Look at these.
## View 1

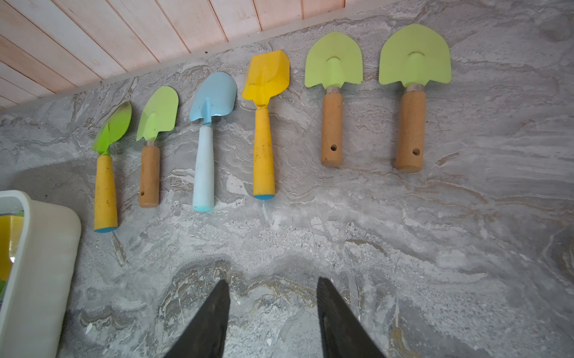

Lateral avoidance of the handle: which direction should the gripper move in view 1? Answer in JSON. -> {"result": "right"}
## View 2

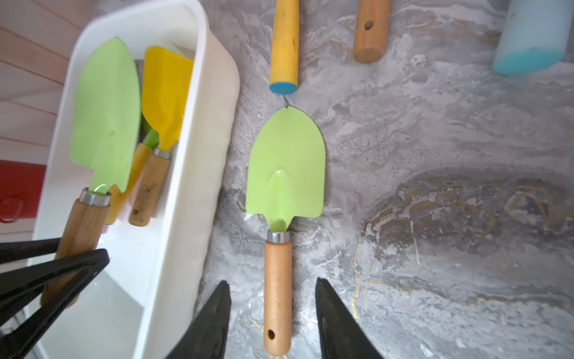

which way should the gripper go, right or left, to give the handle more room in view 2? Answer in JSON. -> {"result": "left"}
